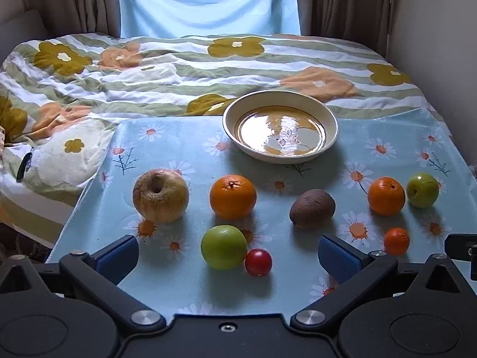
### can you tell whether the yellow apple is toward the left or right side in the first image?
Left.

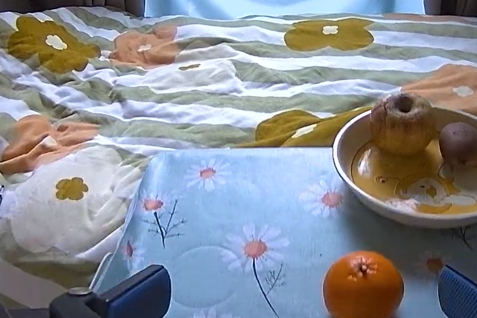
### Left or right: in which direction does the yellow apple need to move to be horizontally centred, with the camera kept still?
Left.

